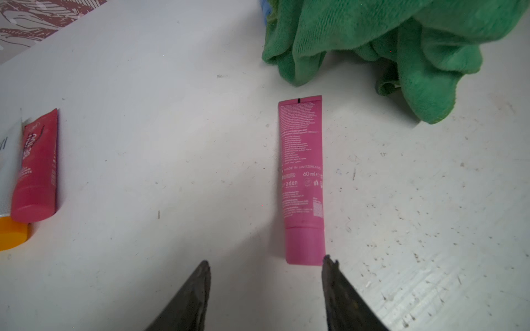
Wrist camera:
If the green cloth located at <428, 35> were pushed sideways toward the image's middle, would it go right or left?
left
If the two vertical halves of the frame changed places, would the part of the green cloth located at <428, 35> be found to the left of the centre line?
yes
